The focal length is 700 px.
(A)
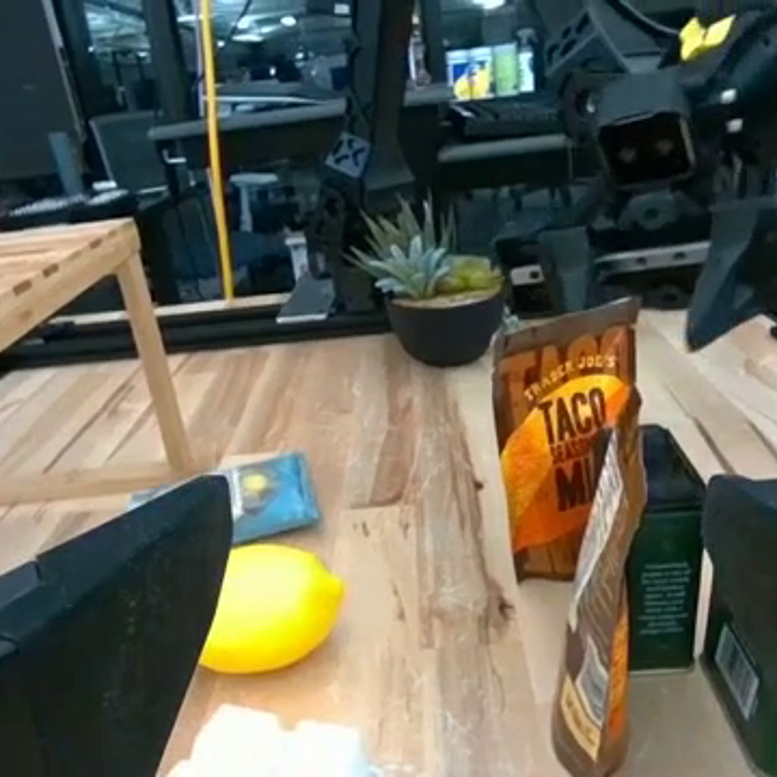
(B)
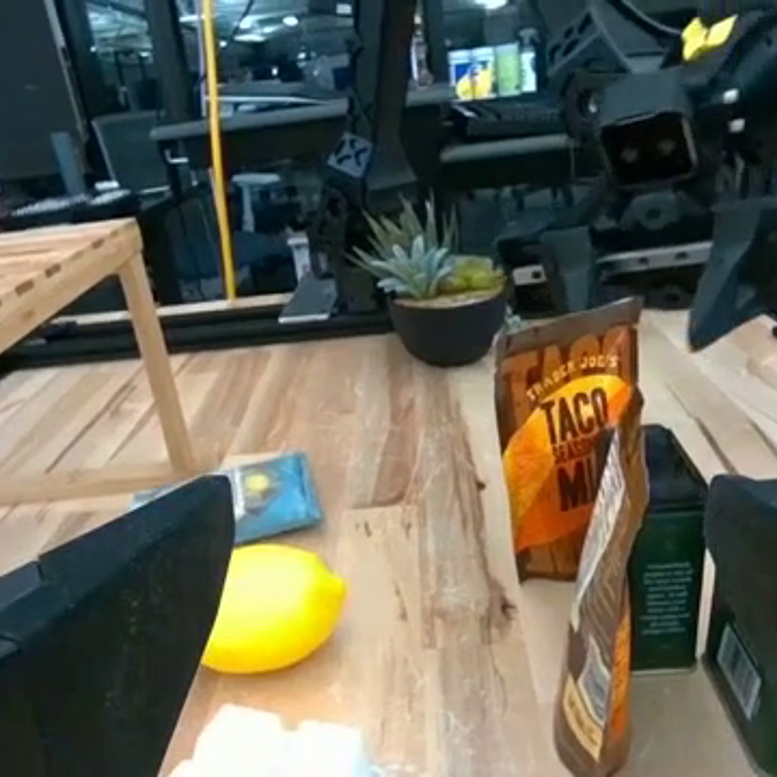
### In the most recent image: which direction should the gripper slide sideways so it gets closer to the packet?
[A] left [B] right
[B]

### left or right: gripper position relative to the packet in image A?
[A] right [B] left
[B]

